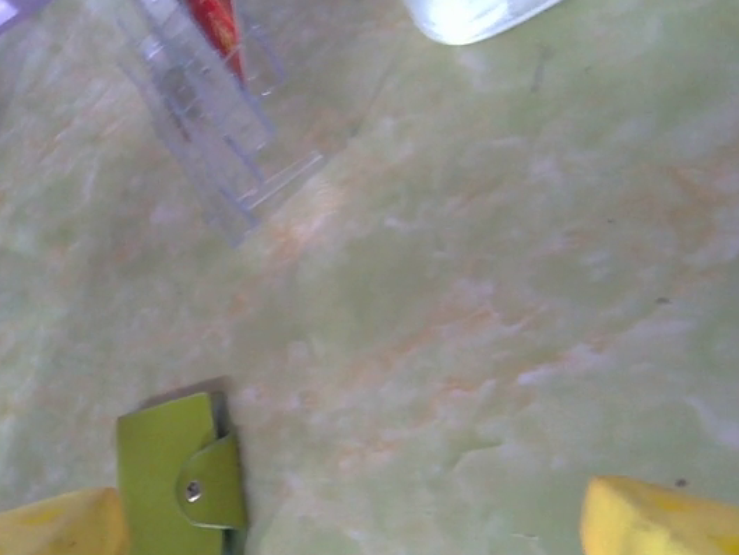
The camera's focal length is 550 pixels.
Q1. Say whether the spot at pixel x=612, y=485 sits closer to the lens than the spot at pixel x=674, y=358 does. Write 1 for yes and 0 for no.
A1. 1

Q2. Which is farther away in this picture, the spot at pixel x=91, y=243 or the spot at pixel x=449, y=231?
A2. The spot at pixel x=91, y=243.

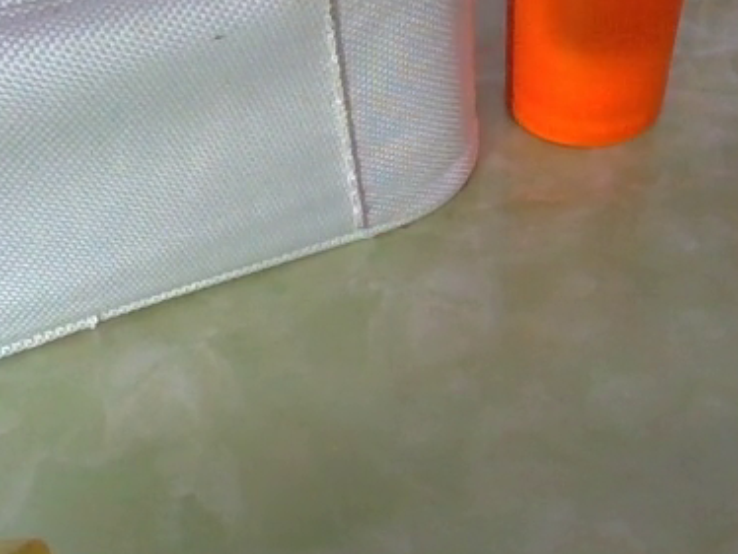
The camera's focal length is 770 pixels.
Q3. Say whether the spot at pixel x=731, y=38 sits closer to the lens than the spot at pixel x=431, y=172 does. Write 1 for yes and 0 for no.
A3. 0

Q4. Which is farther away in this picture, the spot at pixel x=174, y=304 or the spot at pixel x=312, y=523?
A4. The spot at pixel x=174, y=304.

